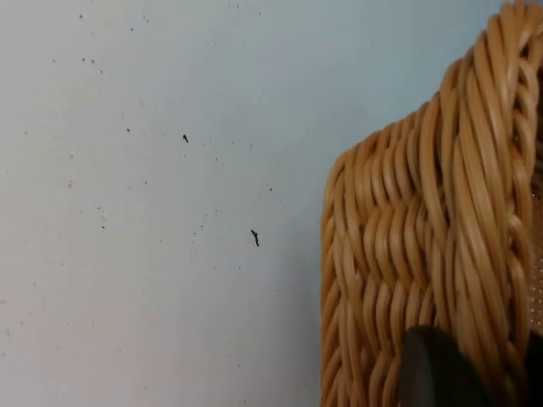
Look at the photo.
the surface at (198, 181) to the surface at (98, 90) straight line ... 6.0 centimeters
the surface at (198, 181) compared to the surface at (491, 92), nearer ... The surface at (491, 92)
viewer distance to the surface at (98, 90) ... 22.3 centimeters
the surface at (491, 92) distance from the surface at (191, 186) ... 15.7 centimeters
